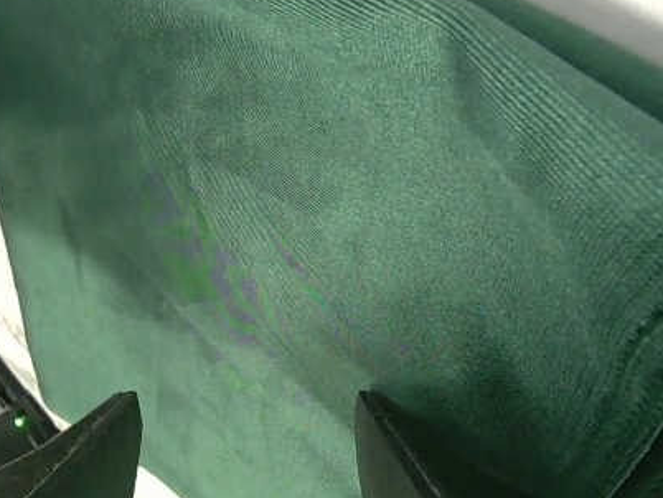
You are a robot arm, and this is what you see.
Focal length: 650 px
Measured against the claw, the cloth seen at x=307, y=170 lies right.
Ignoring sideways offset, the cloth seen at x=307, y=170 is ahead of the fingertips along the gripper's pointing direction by 2.1 cm.
